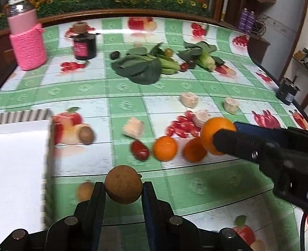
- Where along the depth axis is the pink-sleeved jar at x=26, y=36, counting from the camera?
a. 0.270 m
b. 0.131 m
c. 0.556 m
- a.
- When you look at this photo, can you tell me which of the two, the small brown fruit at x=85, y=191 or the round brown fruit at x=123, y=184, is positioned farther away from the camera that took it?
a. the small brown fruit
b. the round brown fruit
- a.
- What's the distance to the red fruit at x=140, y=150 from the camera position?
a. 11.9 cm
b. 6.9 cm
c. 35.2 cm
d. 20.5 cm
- d.
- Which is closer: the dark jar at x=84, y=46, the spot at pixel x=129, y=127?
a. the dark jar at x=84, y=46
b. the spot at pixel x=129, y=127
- b.
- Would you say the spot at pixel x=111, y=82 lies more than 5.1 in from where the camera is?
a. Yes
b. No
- a.
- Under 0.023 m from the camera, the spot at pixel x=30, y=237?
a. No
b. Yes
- a.
